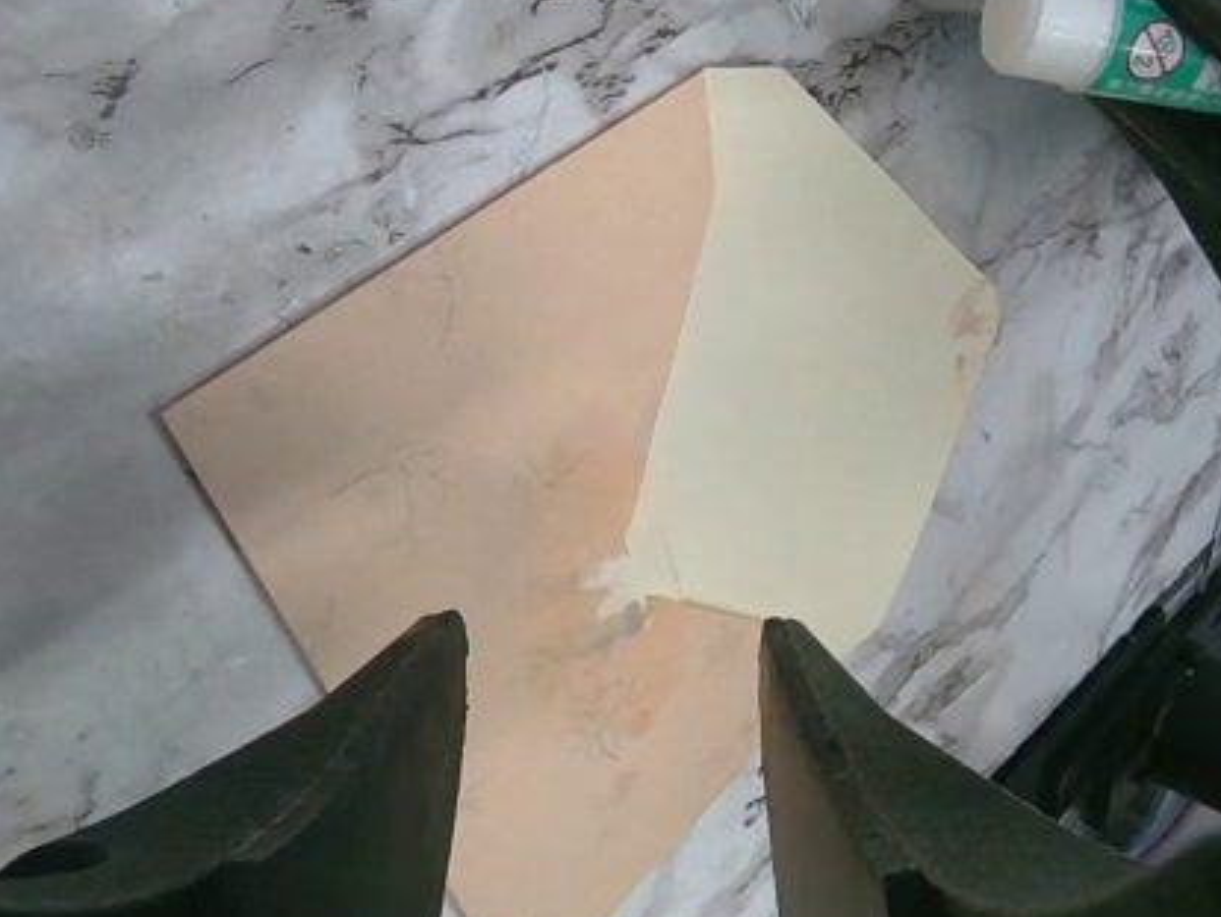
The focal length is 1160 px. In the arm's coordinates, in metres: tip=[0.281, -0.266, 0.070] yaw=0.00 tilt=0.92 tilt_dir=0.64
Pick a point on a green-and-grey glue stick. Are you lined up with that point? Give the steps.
Green-and-grey glue stick: pixel (1077, 28)
Where the gripper would land if lowered straight down: (370, 528)
Gap right in the picture ~ 0.099 m
Gap up in the picture ~ 0.075 m
Picture right, in the arm's axes = (cos(yaw), sin(yaw)) = (cos(0.00), sin(0.00)) = (1.000, 0.000)
Picture up, in the arm's axes = (-sin(yaw), cos(yaw)) = (0.000, 1.000)
Move = gap right * picture right + gap up * picture up = 0.099 * (1.000, 0.000) + 0.075 * (0.000, 1.000) = (0.099, 0.075) m
Goal = tip + move = (0.281, -0.266) + (0.099, 0.075) = (0.380, -0.191) m
Distance to move = sqrt(0.099**2 + 0.075**2) = 0.124 m
Lined up (within 0.02 m)? 0.124 >= 0.02, so no
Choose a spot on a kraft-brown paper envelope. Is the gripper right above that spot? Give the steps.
Kraft-brown paper envelope: pixel (709, 284)
Where the gripper would land if lowered straight down: (370, 528)
Gap right in the picture ~ 0.078 m
Gap up in the picture ~ 0.028 m
Picture right, in the arm's axes = (cos(yaw), sin(yaw)) = (cos(0.00), sin(0.00)) = (1.000, 0.000)
Picture up, in the arm's axes = (-sin(yaw), cos(yaw)) = (0.000, 1.000)
Move = gap right * picture right + gap up * picture up = 0.078 * (1.000, 0.000) + 0.028 * (0.000, 1.000) = (0.078, 0.028) m
Goal = tip + move = (0.281, -0.266) + (0.078, 0.028) = (0.359, -0.238) m
Distance to move = sqrt(0.078**2 + 0.028**2) = 0.083 m
Lined up (within 0.02 m)? 0.083 >= 0.02, so no
